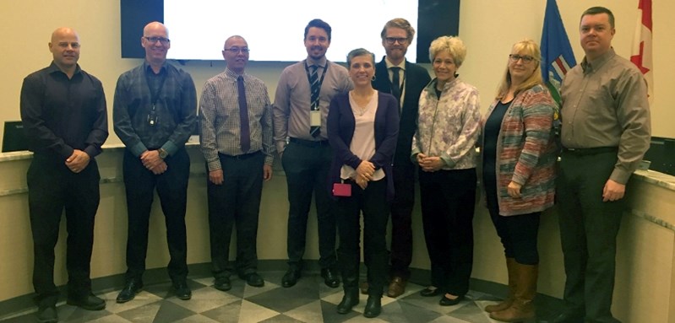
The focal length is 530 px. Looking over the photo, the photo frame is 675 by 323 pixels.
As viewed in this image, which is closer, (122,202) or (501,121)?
(501,121)

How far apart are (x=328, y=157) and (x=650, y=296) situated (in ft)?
6.38

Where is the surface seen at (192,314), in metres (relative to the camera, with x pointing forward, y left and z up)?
(3.08, 0.85, -0.90)

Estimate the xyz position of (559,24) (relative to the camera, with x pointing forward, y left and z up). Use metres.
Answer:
(4.57, -1.92, 1.18)

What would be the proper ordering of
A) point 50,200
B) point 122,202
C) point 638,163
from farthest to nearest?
point 122,202 > point 50,200 > point 638,163

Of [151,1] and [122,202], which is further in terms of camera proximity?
[151,1]

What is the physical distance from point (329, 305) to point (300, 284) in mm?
447

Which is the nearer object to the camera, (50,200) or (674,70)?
(50,200)

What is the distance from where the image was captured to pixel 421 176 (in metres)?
3.22

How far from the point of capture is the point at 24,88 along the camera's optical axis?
115 inches

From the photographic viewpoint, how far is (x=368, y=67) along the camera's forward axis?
9.64 feet

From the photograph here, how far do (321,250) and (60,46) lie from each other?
6.65 ft

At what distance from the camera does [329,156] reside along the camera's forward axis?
3.48m

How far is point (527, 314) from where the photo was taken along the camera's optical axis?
9.82ft

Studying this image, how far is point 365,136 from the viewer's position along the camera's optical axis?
2953 mm

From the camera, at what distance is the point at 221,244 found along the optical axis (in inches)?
140

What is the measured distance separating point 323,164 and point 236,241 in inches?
33.5

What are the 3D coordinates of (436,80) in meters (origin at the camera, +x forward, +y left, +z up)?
(3.22, -0.60, 0.49)

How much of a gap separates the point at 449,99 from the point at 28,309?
2761mm

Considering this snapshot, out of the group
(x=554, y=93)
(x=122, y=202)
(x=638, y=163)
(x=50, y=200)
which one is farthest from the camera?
(x=554, y=93)

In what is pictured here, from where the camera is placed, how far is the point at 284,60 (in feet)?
15.9

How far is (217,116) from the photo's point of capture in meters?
3.47

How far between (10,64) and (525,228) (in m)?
4.28
